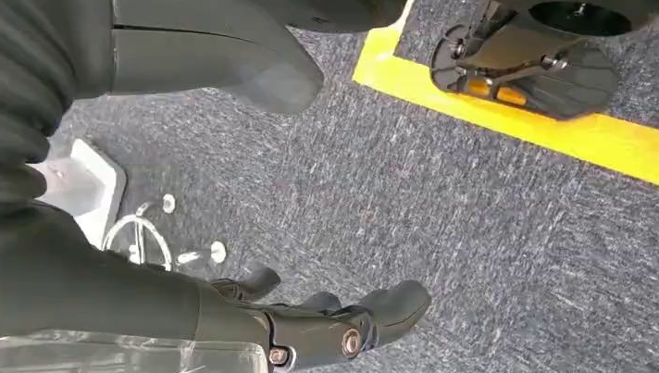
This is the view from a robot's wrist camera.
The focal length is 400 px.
Out of the point at (397, 68) and the point at (507, 332), closest to the camera is the point at (507, 332).
The camera is separated from the point at (404, 83) by 69.4 cm.
In this image, the depth of the point at (278, 219) is roughly 84.4 cm.
Relative to the camera, the point at (250, 216) sits at a depth of 88.9 cm.
The camera sees the point at (467, 274) at a depth of 63.2 cm.
The distance between the camera and the point at (651, 336) comes out to 50.8 cm.
The actual distance between the point at (404, 83) and the point at (507, 332) is close to 43.1 cm.
